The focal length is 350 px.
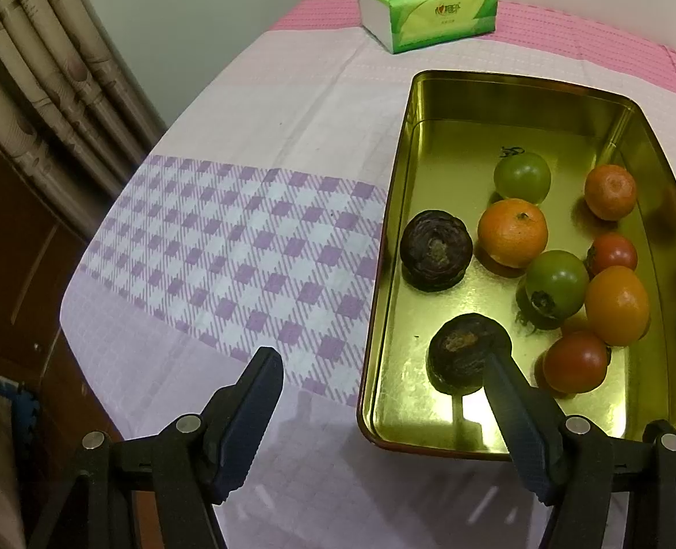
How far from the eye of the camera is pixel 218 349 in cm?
20.9

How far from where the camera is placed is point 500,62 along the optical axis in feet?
0.919

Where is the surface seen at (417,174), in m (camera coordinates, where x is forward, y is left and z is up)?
(0.230, -0.053, 0.068)

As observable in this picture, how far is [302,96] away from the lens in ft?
0.999

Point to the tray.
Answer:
[392, 237]

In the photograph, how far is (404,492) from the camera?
150mm

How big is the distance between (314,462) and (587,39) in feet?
1.682

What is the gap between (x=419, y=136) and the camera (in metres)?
0.243

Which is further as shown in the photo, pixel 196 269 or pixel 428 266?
pixel 196 269

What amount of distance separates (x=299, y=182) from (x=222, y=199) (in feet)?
0.209

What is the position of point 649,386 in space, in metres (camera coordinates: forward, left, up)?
(0.135, -0.173, -0.067)

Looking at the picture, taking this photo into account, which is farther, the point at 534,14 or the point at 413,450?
the point at 534,14

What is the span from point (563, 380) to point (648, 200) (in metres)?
0.146

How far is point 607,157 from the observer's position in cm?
20.4

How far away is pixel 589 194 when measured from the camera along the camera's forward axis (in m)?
0.180

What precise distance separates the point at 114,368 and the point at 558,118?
0.383m

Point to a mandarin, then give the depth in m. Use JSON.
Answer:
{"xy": [511, 233], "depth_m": 0.168}

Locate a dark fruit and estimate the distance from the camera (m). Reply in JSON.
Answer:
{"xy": [466, 353], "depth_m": 0.148}

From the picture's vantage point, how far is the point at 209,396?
0.196 meters

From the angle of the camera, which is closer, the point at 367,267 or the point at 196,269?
the point at 367,267
